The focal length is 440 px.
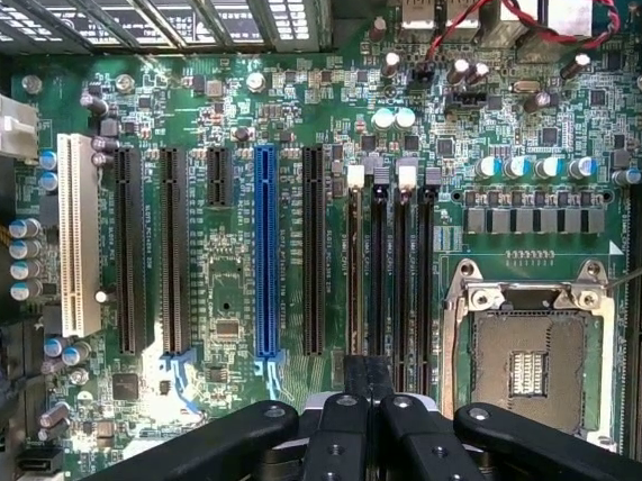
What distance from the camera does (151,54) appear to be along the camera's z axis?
0.653ft

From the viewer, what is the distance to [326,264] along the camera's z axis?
0.200 metres

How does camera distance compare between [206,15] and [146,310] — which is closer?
[206,15]

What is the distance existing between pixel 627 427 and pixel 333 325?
0.468 feet

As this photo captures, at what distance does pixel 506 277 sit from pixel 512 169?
0.157 feet

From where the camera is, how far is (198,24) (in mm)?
199

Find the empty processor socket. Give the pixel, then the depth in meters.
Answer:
(526, 362), 0.196 meters

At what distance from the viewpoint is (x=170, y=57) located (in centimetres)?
19.9

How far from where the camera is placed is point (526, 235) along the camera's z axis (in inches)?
7.67

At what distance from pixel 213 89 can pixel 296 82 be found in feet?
0.122

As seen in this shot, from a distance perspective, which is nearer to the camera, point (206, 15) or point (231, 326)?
point (206, 15)

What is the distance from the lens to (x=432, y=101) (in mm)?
195

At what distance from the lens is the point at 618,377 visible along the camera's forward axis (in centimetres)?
19.7

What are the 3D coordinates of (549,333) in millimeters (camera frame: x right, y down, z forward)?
(102, 42, 194)

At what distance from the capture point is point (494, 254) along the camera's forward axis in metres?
0.196

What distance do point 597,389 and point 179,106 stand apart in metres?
0.228

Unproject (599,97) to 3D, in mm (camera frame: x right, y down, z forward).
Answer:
(123, -63, 192)

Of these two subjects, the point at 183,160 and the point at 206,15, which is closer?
the point at 206,15
